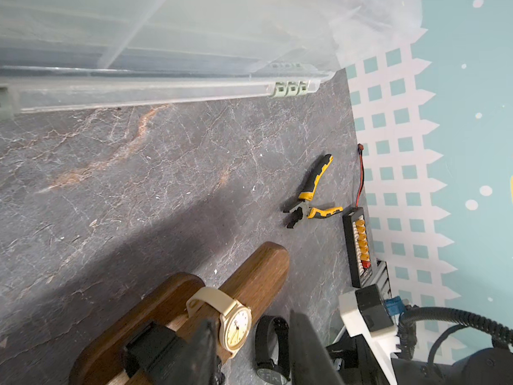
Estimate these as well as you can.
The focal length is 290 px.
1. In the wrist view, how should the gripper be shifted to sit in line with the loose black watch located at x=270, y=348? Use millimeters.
24 millimetres to the right / 258 millimetres down
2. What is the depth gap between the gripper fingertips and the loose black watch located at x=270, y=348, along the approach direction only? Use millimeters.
about 164 millimetres
